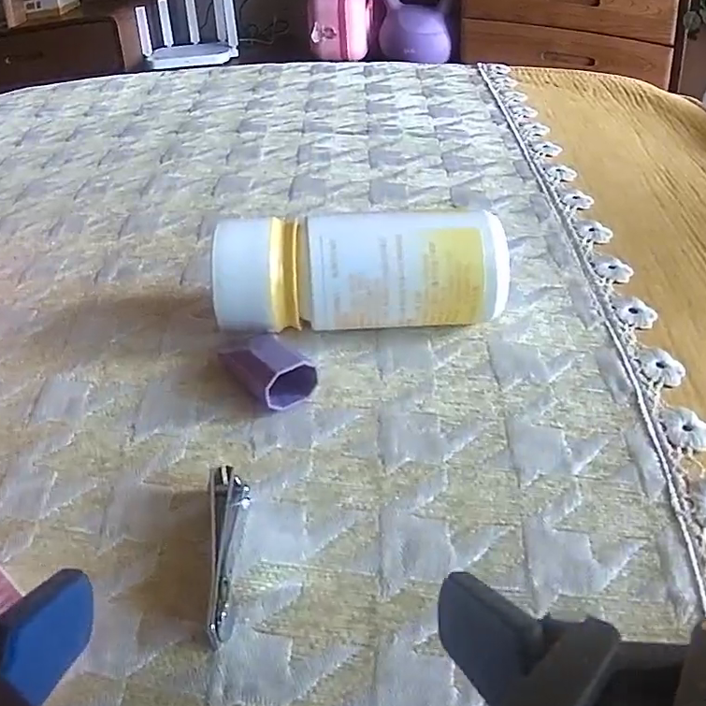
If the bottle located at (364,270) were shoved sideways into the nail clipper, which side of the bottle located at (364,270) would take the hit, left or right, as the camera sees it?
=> Left.
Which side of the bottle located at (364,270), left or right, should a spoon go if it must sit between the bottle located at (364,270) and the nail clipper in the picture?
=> Left.
